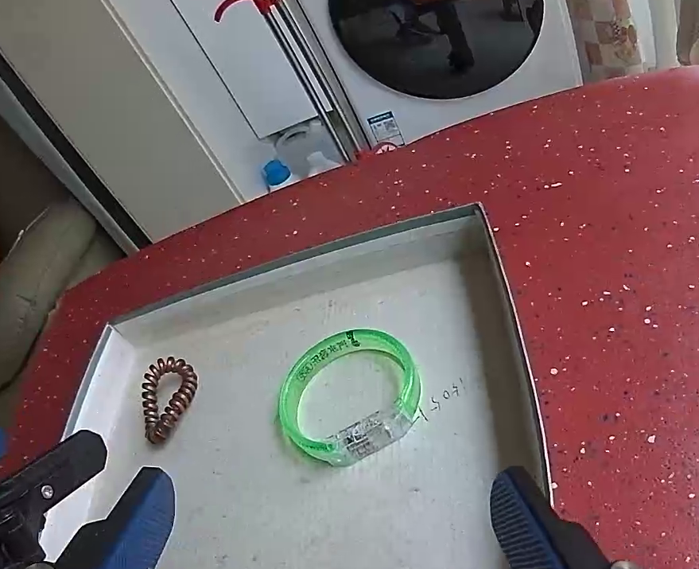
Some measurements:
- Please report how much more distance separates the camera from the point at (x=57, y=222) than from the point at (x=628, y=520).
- by 32.3 inches
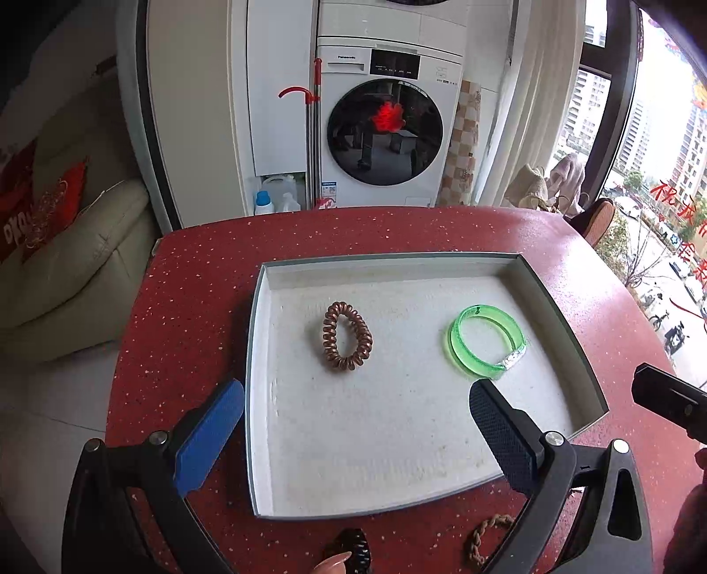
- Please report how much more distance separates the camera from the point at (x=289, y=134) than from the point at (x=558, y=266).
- by 23.4 inches
